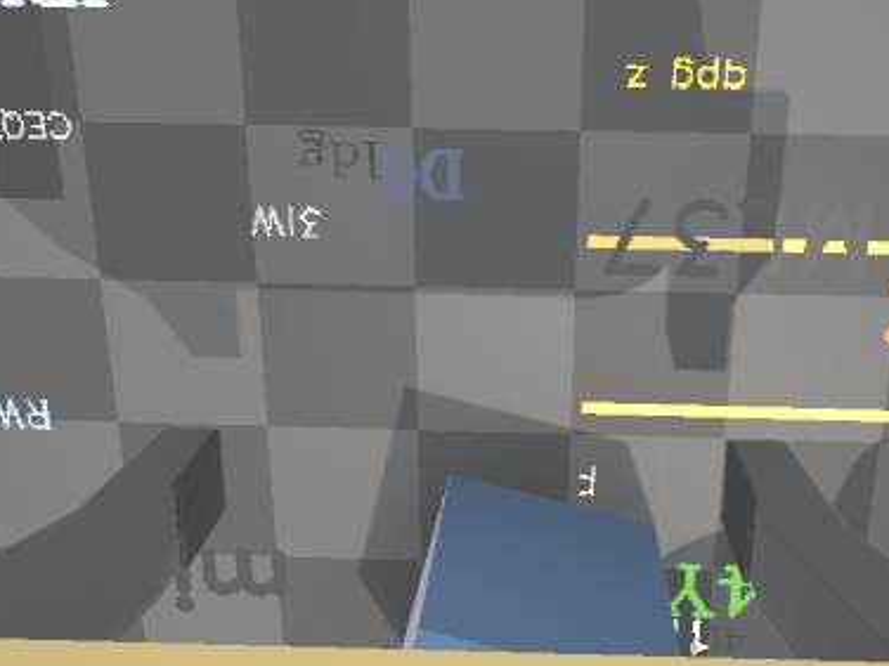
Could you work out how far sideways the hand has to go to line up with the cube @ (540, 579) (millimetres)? 11 mm right, roughly.
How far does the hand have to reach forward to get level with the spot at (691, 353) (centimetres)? The spot at (691, 353): 2.9 cm.
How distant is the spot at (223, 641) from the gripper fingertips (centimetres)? Approximately 8.8 cm.
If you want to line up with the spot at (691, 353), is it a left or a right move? right
